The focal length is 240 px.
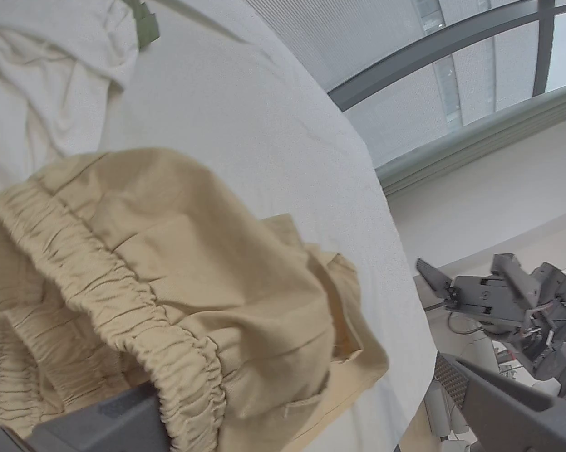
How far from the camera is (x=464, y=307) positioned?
21.4cm

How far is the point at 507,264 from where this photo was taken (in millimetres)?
138

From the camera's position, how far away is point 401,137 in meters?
1.569

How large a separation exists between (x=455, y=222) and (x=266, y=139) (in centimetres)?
193.7

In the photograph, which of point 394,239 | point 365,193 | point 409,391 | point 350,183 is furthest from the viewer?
point 394,239

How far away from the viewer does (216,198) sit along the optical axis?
11.8 centimetres

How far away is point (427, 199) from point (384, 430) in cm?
200.1

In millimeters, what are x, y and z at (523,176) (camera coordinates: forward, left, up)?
(1340, -1992, 468)

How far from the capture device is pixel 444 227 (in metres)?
1.704

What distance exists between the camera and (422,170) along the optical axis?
5.656ft

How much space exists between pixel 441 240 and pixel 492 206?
0.530m

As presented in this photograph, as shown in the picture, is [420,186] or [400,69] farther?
[420,186]

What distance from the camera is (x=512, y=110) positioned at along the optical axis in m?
1.171

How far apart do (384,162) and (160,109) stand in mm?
1888

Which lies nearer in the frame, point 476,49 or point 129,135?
point 129,135

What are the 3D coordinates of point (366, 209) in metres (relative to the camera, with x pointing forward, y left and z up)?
(0.742, -0.272, 0.058)

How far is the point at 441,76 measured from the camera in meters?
1.122

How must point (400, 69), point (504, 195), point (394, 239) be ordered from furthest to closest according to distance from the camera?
1. point (504, 195)
2. point (400, 69)
3. point (394, 239)

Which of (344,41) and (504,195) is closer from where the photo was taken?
(344,41)

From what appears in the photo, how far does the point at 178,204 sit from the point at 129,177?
2.8cm

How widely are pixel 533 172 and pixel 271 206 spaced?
2.349 metres

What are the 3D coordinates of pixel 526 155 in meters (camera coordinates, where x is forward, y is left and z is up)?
(1.333, -2.061, 0.667)

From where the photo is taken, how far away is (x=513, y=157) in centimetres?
140.9
